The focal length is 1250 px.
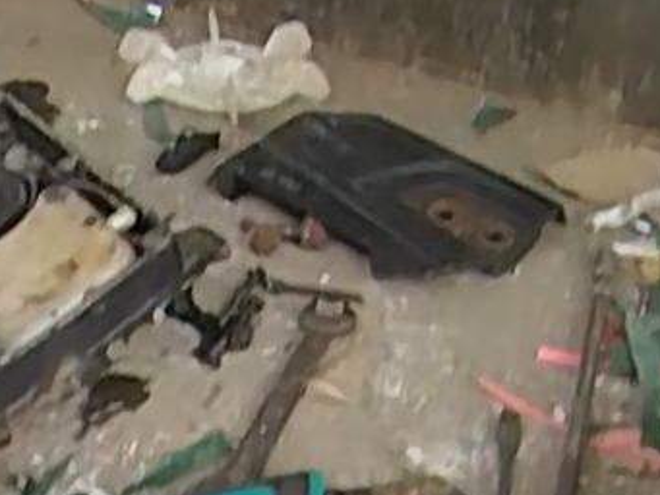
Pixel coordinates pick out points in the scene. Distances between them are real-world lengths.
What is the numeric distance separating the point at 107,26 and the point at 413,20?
0.24 meters

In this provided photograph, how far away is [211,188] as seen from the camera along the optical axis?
2.280ft

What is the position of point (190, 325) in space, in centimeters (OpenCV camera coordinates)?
(-6.6, 3.7, 59.6)

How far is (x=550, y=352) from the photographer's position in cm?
58.6

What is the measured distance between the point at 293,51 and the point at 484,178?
7.99 inches

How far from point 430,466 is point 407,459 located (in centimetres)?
1.0

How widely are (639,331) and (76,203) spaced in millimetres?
270

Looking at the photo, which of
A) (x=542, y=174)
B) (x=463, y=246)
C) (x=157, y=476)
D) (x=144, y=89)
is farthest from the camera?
(x=144, y=89)

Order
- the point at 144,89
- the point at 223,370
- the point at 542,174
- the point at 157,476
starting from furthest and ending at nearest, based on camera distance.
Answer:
1. the point at 144,89
2. the point at 542,174
3. the point at 223,370
4. the point at 157,476

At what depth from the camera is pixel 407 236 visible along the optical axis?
637 mm

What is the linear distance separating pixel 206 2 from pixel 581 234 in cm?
35.5

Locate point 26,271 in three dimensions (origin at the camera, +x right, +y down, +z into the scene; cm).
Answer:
(-12.9, 1.0, 54.1)

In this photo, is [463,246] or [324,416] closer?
[324,416]

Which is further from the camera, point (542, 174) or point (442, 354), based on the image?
point (542, 174)

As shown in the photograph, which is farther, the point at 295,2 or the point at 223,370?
the point at 295,2

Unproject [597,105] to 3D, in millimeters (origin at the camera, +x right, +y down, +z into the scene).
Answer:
(169, -90, 780)

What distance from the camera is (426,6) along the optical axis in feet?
2.65

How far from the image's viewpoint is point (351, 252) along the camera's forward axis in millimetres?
651

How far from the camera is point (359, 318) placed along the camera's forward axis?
0.60 metres

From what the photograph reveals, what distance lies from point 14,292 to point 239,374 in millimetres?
104

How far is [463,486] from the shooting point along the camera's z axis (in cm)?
50.6

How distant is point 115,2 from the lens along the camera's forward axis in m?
0.93

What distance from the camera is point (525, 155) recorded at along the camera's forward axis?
757 millimetres
